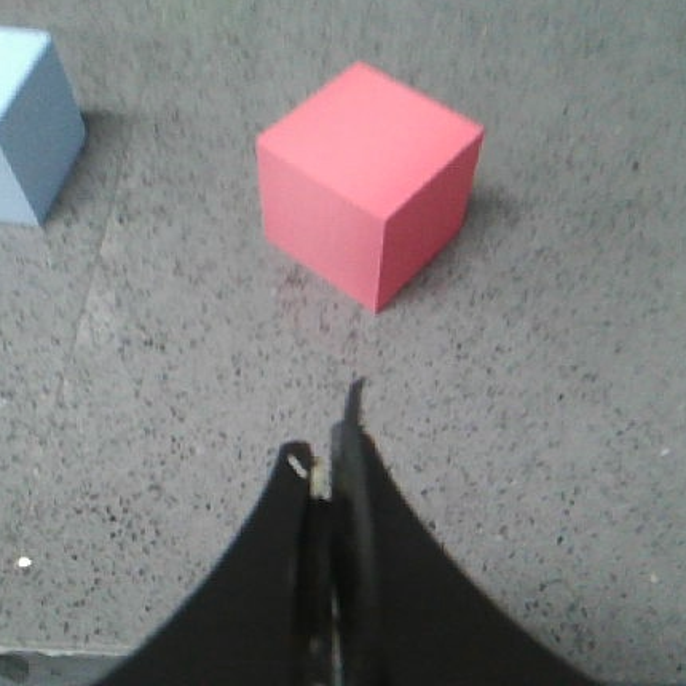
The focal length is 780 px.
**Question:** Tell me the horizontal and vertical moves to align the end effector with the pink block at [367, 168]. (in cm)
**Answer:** Right 1.7 centimetres, up 1.3 centimetres.

